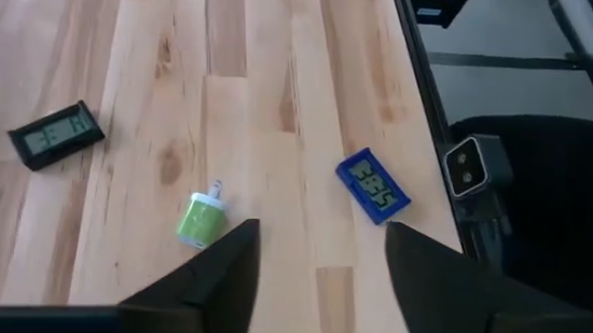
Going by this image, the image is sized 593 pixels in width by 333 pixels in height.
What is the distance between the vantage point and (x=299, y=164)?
0.318m

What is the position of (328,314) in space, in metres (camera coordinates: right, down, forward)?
(0.024, 0.114, 0.264)

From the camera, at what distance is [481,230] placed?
304mm

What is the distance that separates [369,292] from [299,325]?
0.205ft

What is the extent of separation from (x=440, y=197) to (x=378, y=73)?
14.8cm

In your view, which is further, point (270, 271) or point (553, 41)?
point (553, 41)

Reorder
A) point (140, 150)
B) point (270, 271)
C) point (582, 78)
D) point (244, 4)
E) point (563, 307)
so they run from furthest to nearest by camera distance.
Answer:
point (582, 78) > point (244, 4) > point (140, 150) > point (270, 271) > point (563, 307)

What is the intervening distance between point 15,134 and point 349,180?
27.7 cm

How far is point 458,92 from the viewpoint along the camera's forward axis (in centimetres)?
164.3

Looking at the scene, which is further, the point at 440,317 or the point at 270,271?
the point at 270,271

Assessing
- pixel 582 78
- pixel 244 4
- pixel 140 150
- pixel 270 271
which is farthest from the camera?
pixel 582 78

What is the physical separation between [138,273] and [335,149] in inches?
7.79

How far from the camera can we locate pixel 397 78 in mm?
384

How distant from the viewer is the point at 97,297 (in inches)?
9.63

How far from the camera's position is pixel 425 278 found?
0.257ft

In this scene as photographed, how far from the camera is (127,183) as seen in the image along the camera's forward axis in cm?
28.6

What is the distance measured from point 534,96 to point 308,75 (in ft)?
5.848

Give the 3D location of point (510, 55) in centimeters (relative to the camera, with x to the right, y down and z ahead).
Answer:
(109.3, -56.6, 180.9)

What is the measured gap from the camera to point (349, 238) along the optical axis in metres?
0.294

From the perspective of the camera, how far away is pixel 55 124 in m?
0.286

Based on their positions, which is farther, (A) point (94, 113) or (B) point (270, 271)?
(A) point (94, 113)

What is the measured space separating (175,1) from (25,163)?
226 millimetres

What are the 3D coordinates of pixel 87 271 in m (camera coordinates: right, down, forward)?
(-0.155, 0.077, 0.251)
